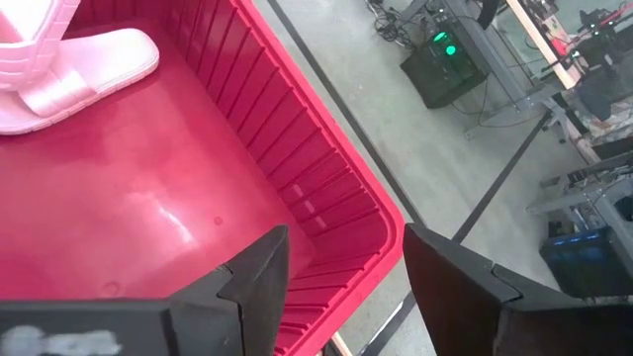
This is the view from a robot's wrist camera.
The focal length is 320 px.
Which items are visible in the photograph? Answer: A red bin, pink footwear, black gripper fingers, and computer equipment on a grey floor are visible.
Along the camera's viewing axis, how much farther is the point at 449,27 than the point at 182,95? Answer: 1.82 m
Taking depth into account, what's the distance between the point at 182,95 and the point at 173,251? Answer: 0.26 m
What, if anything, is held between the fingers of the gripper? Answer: Nothing
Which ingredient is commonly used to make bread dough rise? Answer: Yeast
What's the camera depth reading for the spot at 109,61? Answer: 0.47 m
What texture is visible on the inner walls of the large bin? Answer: Parallel raised ridges
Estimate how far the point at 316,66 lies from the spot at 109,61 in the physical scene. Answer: 1.74 m
